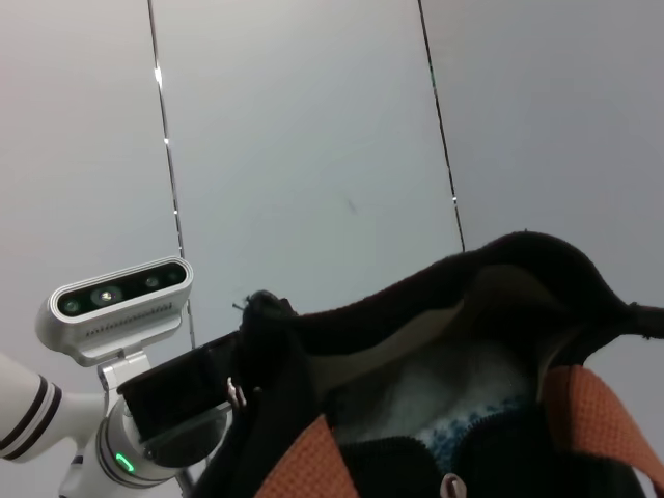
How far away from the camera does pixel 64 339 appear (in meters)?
0.383

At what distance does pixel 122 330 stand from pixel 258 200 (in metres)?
0.436

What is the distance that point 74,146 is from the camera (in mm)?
769

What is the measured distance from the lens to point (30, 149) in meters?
0.754

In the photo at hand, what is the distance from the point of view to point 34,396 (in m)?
0.420

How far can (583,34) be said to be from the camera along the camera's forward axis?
67.1 centimetres

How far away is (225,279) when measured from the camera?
798mm

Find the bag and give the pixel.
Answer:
[520,259]

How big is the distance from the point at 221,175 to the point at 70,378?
30.3cm

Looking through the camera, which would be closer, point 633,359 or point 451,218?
point 633,359

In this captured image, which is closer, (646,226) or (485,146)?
(646,226)

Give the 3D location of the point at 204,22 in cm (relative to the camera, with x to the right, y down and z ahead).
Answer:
(-17.9, -30.5, 84.4)

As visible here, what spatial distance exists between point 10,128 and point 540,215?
0.636 m

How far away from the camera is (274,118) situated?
852 mm

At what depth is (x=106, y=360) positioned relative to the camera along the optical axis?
40.4 centimetres

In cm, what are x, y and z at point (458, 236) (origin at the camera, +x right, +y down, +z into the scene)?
(17.1, -2.2, 90.3)

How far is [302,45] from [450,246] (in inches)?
13.86
